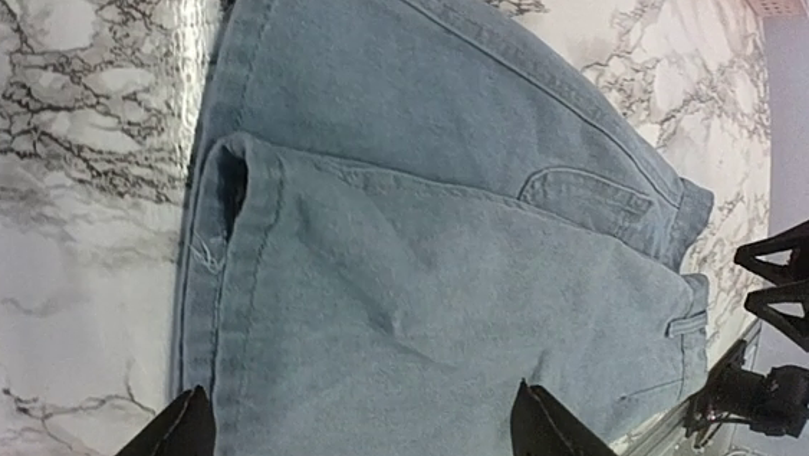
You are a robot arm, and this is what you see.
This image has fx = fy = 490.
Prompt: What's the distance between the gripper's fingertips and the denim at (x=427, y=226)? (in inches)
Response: 4.9

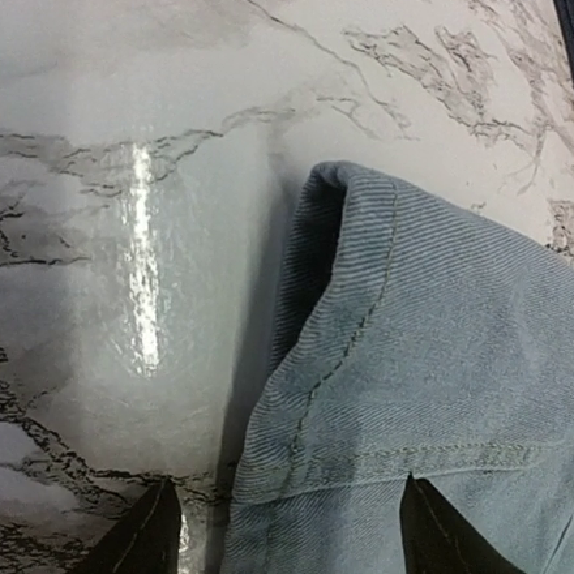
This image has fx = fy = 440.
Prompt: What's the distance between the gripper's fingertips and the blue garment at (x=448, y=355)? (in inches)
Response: 2.2

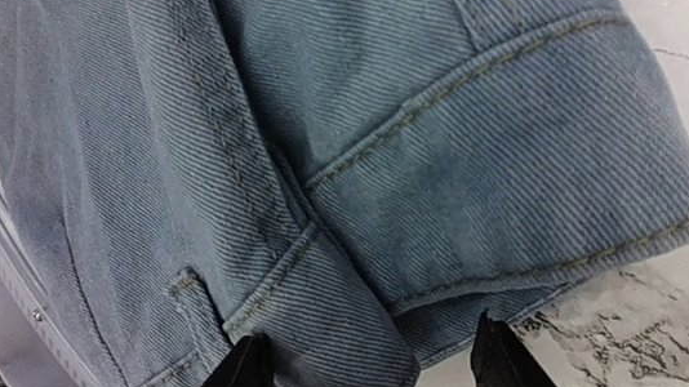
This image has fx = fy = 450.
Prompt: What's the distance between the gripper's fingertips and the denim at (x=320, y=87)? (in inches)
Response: 2.5

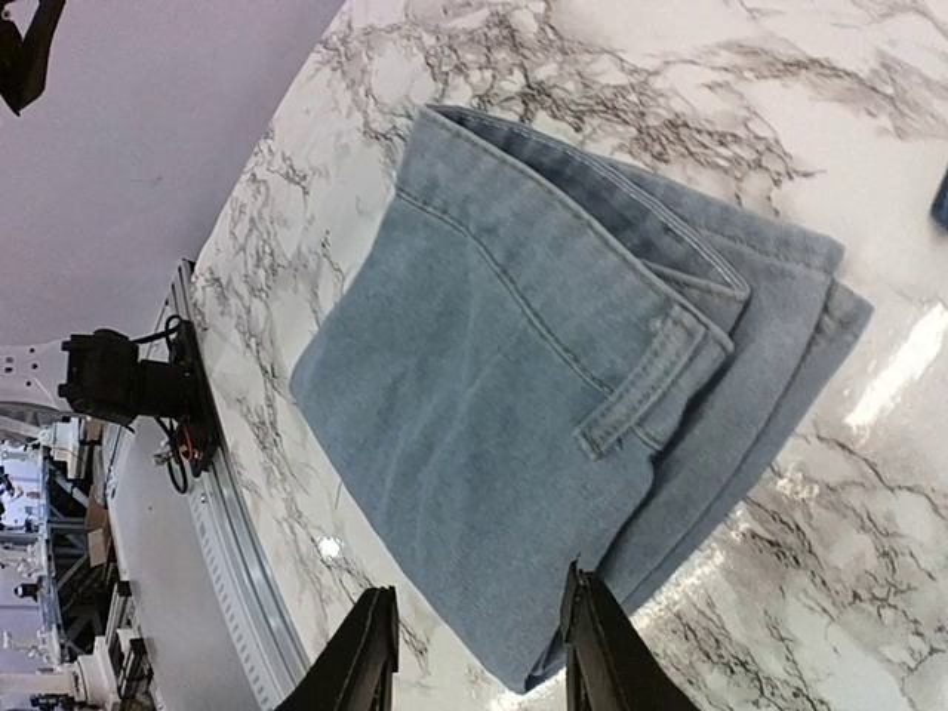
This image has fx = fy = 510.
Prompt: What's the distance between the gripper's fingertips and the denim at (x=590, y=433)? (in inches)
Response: 4.0

